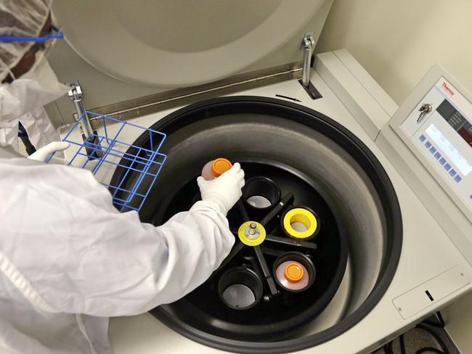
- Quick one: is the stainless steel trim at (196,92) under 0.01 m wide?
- No
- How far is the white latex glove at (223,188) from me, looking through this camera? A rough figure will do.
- Approximately 1.18 m
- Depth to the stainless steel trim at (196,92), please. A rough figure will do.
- Approximately 1.35 m
